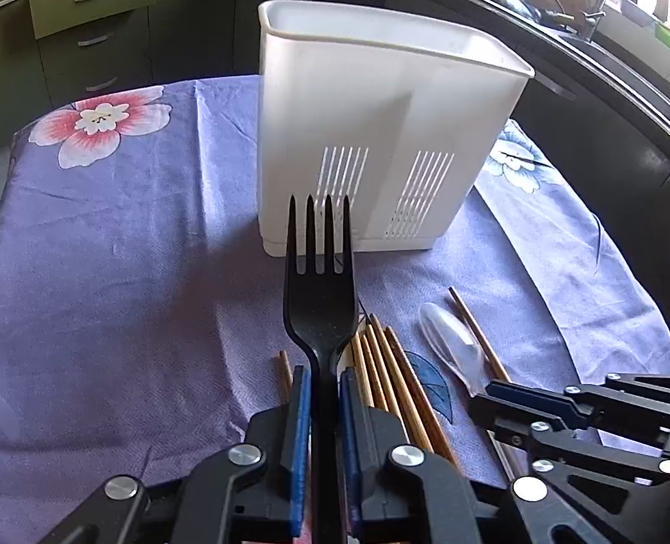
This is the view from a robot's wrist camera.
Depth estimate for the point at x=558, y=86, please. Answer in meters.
0.631 meters
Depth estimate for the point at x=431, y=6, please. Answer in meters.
0.776 meters
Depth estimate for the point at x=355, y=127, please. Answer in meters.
0.190 meters
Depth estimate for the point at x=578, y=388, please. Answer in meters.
0.164 meters
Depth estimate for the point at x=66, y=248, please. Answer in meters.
0.245 meters
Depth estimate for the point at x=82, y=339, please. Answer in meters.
0.208 meters
